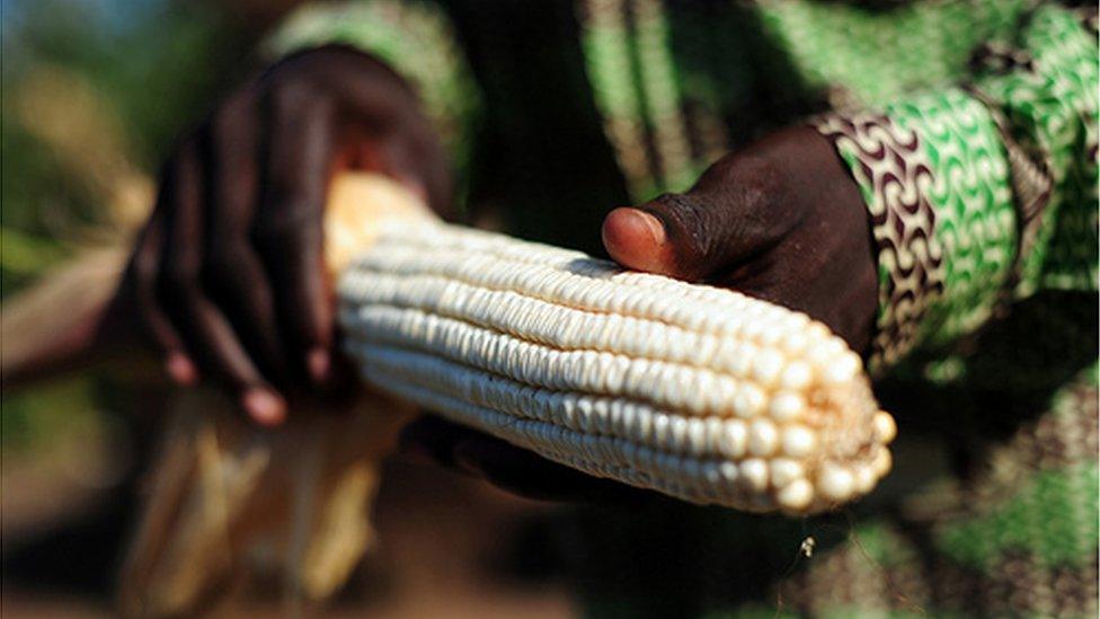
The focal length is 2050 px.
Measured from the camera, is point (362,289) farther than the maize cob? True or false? True.
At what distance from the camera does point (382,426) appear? Roughly 0.786 meters.
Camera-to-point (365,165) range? Roughly 0.804 meters.
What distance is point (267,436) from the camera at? Roughly 0.815 meters.
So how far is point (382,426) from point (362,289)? Roughly 0.081 meters.
